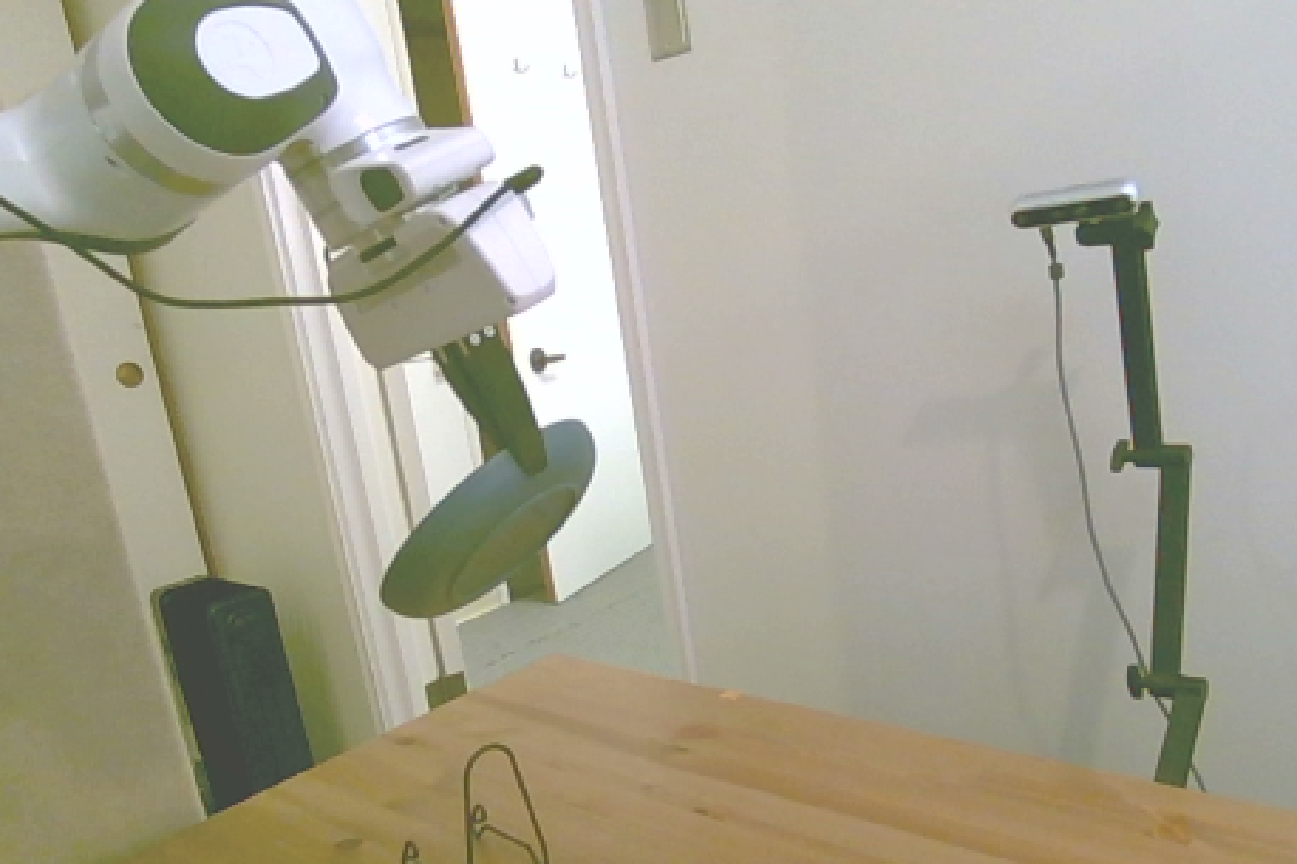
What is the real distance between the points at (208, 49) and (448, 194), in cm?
13.4
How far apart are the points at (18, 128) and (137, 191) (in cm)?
7.2
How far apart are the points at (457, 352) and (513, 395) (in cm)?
4.4
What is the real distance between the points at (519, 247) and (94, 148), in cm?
22.0
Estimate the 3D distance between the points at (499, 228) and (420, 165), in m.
0.05
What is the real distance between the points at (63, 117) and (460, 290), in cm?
21.6
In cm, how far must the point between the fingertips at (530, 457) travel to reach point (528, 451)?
1.2
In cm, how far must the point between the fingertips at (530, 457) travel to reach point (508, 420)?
3.5
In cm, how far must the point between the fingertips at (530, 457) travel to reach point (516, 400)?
4.2
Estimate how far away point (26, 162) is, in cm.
58.7
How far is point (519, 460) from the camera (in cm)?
72.7
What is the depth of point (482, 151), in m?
0.63
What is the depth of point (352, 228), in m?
0.65
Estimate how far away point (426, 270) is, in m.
0.67
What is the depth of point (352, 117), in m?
0.63
